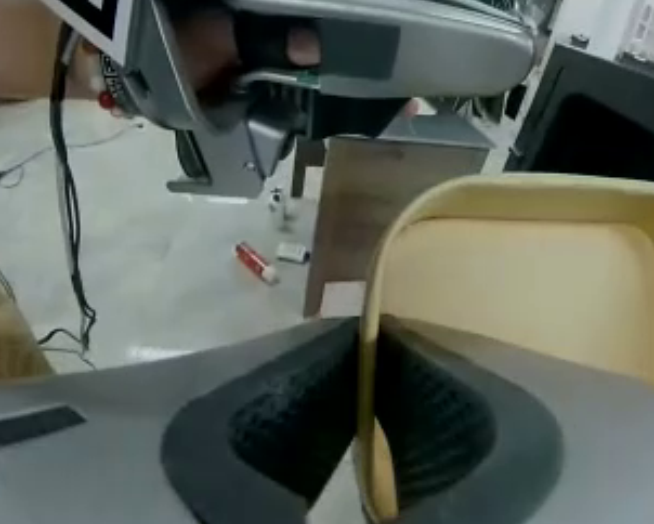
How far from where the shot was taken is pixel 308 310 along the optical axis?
1303 mm

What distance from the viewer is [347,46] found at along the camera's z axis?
0.304 feet

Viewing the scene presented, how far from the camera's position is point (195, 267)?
4.684 ft

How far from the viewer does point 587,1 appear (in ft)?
7.421

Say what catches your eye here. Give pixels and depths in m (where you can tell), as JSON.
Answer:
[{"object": "thin wall", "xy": [373, 334]}, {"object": "container", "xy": [570, 293], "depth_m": 0.129}]

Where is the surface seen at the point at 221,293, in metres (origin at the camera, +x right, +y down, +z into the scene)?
(-0.420, 0.135, 1.360)

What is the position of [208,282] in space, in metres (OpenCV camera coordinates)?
(-0.486, 0.097, 1.390)

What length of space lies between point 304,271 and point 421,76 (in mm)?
1397

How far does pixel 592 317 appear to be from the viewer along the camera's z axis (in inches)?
5.13

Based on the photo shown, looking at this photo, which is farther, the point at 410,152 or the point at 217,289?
the point at 217,289

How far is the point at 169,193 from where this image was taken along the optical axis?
5.687 ft

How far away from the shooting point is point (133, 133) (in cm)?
213.7

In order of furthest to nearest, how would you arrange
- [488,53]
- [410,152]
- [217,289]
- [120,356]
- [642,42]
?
1. [642,42]
2. [217,289]
3. [120,356]
4. [410,152]
5. [488,53]

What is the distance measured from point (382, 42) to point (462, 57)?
30mm

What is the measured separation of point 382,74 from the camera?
98 millimetres

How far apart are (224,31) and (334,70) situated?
0.156ft

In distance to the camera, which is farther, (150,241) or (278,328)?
(150,241)

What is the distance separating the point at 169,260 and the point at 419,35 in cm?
152.9
